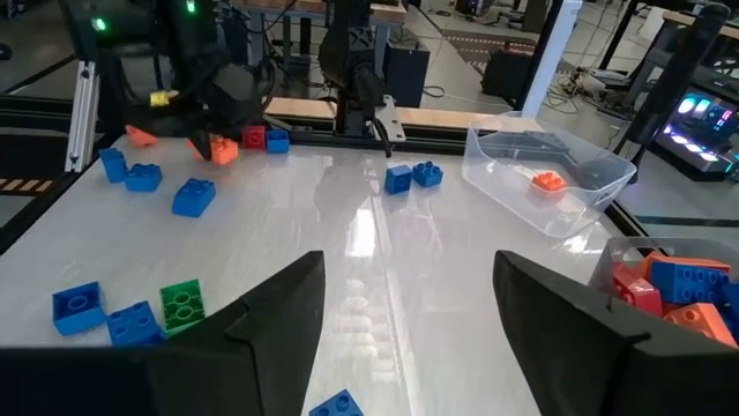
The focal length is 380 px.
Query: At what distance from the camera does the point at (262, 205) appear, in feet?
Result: It's roughly 1.5 ft from the lens.
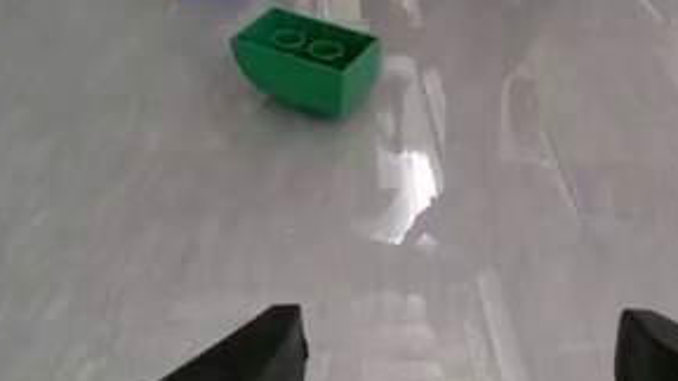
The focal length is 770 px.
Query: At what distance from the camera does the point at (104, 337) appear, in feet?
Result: It's roughly 0.7 ft from the lens.
